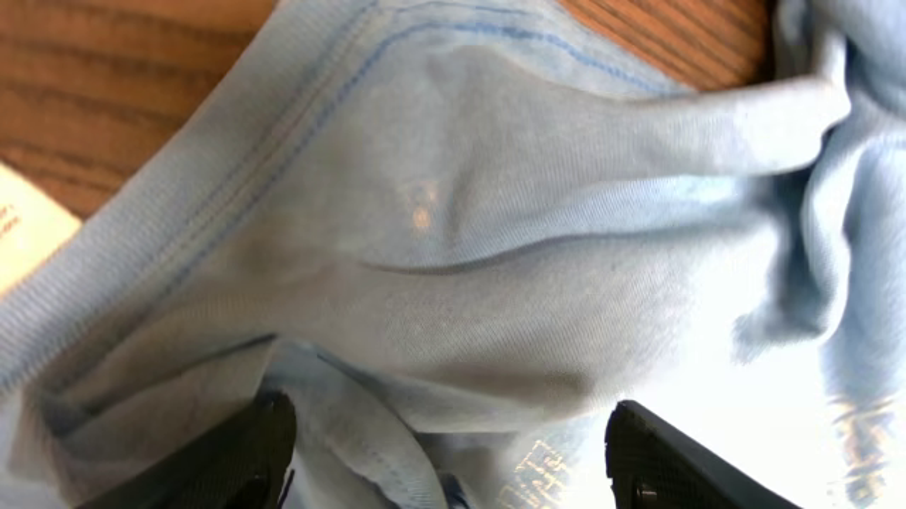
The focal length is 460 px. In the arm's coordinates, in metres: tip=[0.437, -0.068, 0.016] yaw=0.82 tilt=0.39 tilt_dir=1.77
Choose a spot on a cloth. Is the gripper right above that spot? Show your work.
Cloth: at (457, 233)
Spot straight below the gripper: (434, 385)
Error right in the image ≈ 0.006 m
Error up in the image ≈ 0.037 m
Image right, in the arm's axes = (cos(yaw), sin(yaw)) = (cos(0.82), sin(0.82)) = (0.682, 0.731)
Image up, in the arm's axes = (-sin(yaw), cos(yaw)) = (-0.731, 0.682)
Move = error right · image right + error up · image up = 0.006 · (0.682, 0.731) + 0.037 · (-0.731, 0.682) = (-0.023, 0.030) m
Goal = tip + move = (0.437, -0.068) + (-0.023, 0.030) = (0.414, -0.038) m
Distance to move = √((-0.023)² + 0.030²) = 0.038 m
Lined up (within 0.02 m)? 0.038 ≥ 0.02, so no
